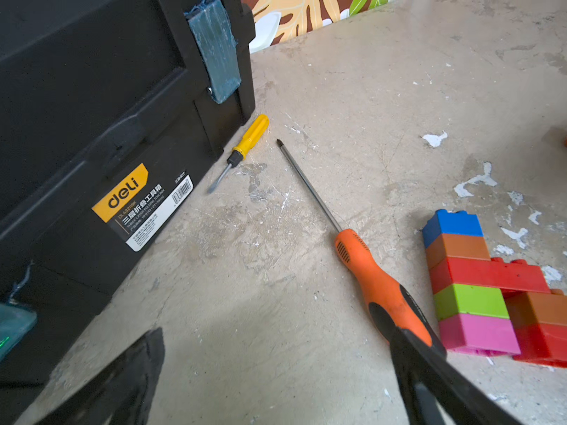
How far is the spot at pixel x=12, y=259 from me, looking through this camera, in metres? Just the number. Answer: 0.129
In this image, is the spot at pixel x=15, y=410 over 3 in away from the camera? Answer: yes
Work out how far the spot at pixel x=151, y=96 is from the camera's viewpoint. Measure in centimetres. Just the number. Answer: 17.9
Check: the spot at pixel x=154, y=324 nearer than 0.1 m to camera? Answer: no
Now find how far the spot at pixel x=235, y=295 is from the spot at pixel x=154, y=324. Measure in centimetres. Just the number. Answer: 7.2
